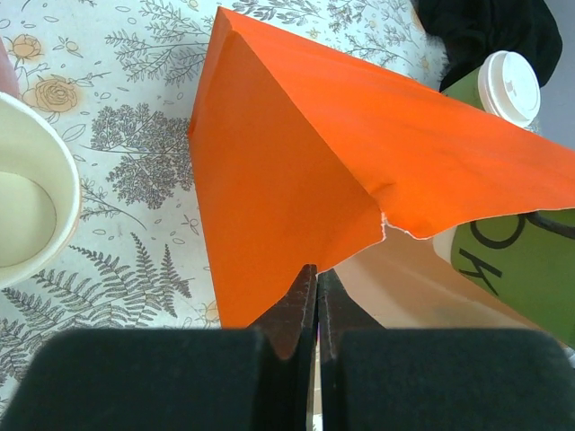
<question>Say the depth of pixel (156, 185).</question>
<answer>approx. 33.9 cm</answer>
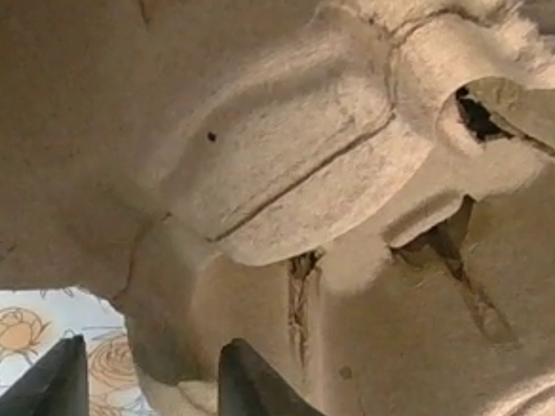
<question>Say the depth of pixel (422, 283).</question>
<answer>approx. 19.0 cm</answer>
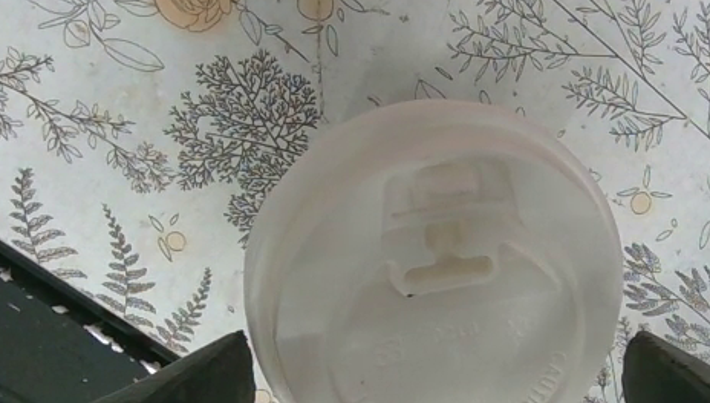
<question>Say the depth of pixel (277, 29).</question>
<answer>approx. 24.9 cm</answer>
